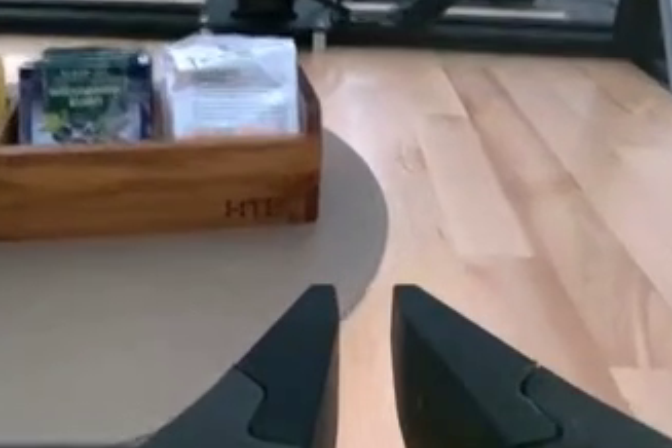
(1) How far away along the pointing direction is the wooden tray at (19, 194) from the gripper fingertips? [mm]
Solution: 207
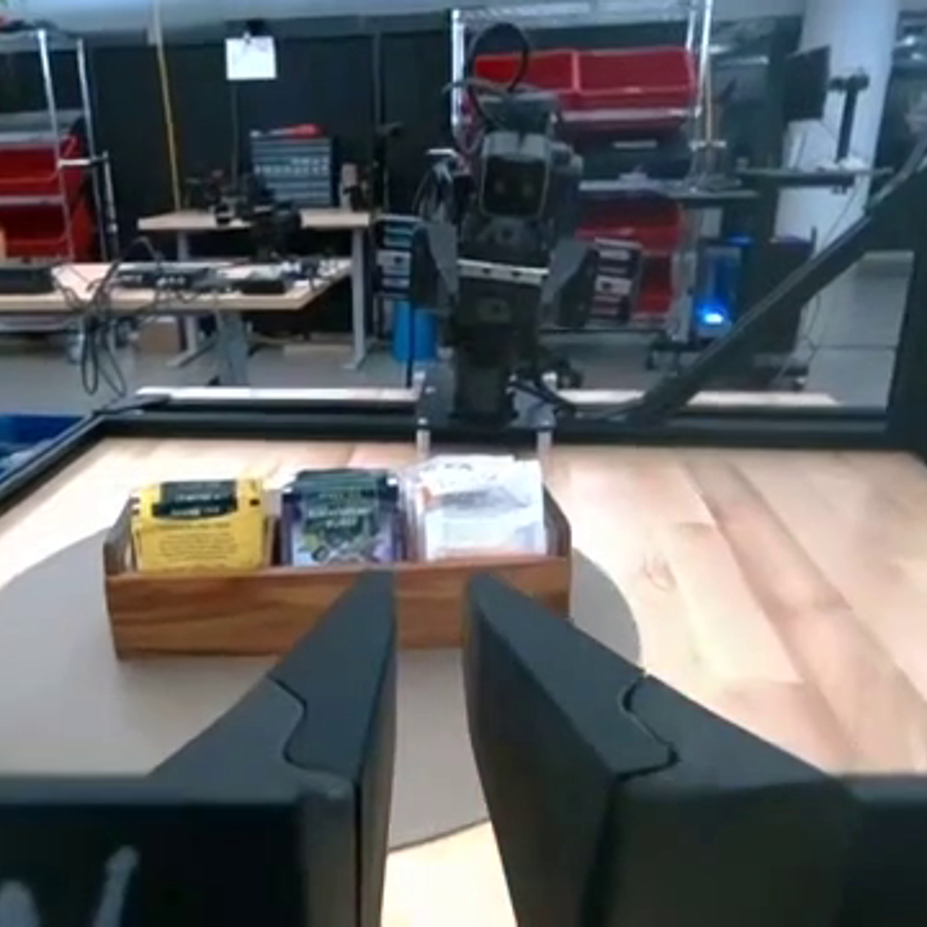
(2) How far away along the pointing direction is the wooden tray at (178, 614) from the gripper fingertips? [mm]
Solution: 289
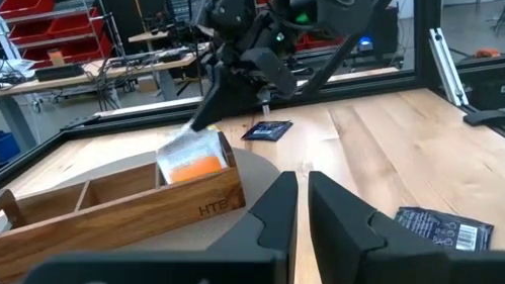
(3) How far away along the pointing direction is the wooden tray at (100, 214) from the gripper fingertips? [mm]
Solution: 167
